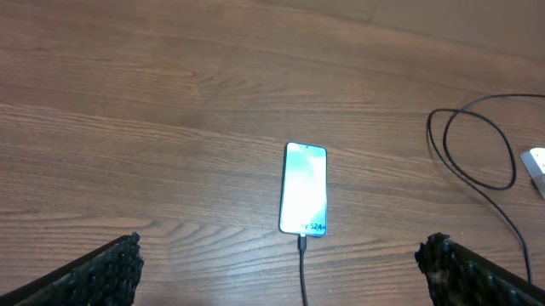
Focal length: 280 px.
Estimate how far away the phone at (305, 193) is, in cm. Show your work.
Real span ≈ 15.6 cm
Endpoints: (302, 233), (309, 144)
Span in the image = √((309 − 302)² + (233 − 144)²) = 89 px
Depth = focal length × real span ÷ span in the image = 280 × 15.6 ÷ 89 = 49.1 cm
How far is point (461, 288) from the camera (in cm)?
7.9
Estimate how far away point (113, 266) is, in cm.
7.6
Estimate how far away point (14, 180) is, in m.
0.390
